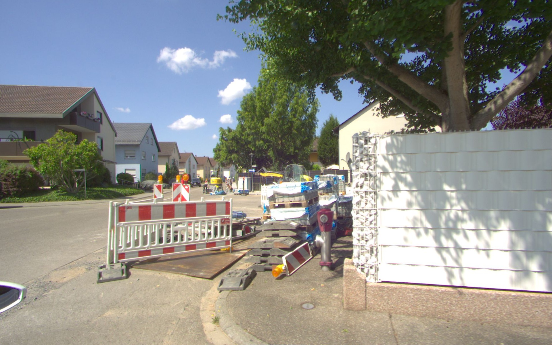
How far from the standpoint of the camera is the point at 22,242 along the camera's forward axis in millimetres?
6323

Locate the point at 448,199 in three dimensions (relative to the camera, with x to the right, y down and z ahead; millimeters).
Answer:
(1872, 225, 3072)

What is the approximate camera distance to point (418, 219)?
3.13 meters

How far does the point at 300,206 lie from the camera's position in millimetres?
5833

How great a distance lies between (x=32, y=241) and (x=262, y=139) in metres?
29.3

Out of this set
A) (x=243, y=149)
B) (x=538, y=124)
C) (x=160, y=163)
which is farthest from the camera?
(x=160, y=163)

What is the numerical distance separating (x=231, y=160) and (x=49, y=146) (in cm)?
1810

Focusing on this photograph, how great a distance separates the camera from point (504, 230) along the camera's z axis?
2.93 meters

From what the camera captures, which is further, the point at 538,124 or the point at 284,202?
the point at 538,124

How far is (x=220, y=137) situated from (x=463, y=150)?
33.2 meters

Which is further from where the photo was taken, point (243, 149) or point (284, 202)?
point (243, 149)

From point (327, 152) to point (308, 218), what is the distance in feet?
119

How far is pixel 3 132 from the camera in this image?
2496 centimetres

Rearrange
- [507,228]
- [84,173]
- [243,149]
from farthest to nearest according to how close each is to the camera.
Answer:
[243,149], [84,173], [507,228]

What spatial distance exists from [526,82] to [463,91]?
42.9 inches

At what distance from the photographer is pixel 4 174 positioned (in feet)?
61.8

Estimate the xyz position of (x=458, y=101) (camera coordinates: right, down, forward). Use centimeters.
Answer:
(226, -91, 349)

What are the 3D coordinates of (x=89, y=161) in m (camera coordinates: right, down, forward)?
(-14.02, -1.16, 21.18)

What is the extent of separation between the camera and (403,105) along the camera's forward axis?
6.19 metres

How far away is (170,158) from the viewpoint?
64876 millimetres

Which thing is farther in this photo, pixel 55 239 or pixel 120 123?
pixel 120 123

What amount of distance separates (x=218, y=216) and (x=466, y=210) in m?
4.21

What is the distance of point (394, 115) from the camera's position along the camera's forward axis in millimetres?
6861
